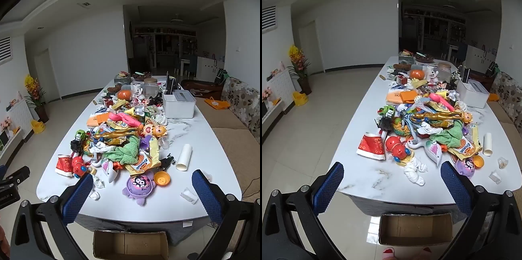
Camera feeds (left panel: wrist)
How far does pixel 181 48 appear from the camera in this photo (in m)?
5.074

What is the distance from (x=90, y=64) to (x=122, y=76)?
255.0 cm

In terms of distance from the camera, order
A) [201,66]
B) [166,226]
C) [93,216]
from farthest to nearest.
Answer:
[201,66] > [166,226] > [93,216]

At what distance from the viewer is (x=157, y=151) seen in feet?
1.198

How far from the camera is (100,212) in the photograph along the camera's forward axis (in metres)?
0.298

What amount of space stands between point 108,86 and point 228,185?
1321 mm

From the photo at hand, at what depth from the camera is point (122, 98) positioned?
0.837 meters

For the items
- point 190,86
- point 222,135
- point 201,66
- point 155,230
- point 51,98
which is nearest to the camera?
point 155,230

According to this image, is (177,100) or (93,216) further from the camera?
(177,100)

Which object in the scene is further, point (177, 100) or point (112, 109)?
point (112, 109)

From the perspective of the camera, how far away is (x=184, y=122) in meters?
0.596

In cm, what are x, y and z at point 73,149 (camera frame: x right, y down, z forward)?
(-23.5, 7.7, 46.3)

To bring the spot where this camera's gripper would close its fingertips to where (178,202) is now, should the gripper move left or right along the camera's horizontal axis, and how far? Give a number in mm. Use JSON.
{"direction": "right", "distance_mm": 122}

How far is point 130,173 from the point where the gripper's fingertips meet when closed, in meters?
0.235

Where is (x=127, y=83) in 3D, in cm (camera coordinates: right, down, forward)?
(-2.6, -46.3, 116.7)

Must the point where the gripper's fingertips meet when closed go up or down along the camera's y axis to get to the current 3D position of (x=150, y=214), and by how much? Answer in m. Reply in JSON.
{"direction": "down", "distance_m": 0.187}

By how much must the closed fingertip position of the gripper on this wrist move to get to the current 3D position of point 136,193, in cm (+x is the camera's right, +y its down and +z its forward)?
(0.1, 12.3, 17.2)

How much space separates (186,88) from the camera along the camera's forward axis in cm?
174.5

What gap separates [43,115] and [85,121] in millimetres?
2510

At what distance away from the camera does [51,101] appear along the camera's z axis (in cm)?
380.5

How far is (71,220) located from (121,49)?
3.499 m

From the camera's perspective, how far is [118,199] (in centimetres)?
32.9

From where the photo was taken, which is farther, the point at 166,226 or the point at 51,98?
the point at 51,98

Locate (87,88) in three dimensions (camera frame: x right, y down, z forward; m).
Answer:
(-1.346, -1.292, 3.557)

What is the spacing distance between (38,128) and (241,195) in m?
3.079

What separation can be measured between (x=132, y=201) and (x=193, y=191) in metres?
0.193

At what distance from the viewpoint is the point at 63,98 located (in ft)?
12.287
